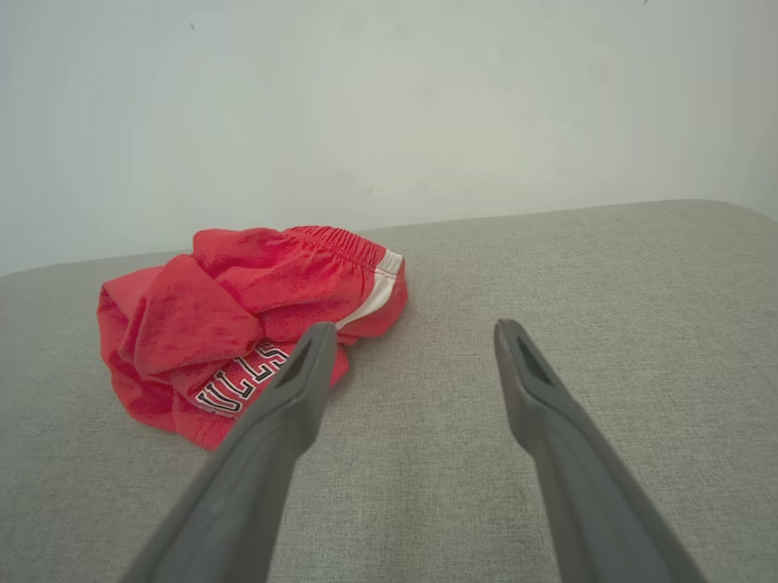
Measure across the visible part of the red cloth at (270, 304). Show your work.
Actual span ~ 18.9 cm
Opposite edges: (114, 390), (379, 246)
Span in pixels = sqrt((379 - 114)**2 + (390 - 246)**2) = 302 px
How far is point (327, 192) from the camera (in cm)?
61.5
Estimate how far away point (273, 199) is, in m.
0.625
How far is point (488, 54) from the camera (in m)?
0.502
